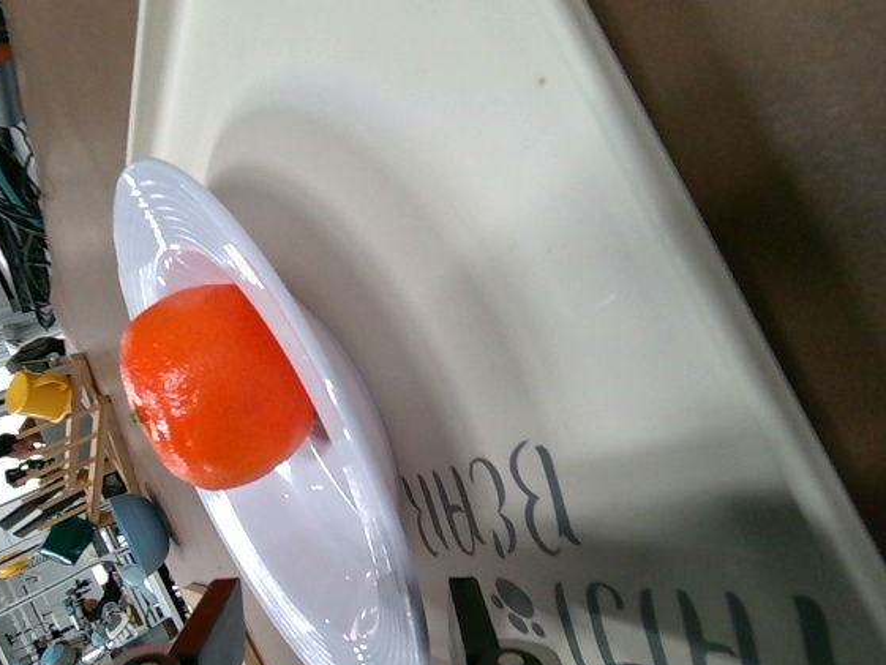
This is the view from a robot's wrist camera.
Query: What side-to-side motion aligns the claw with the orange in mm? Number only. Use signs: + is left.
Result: +43
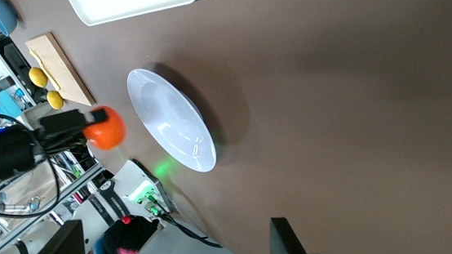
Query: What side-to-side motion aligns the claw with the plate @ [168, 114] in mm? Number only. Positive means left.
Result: +42
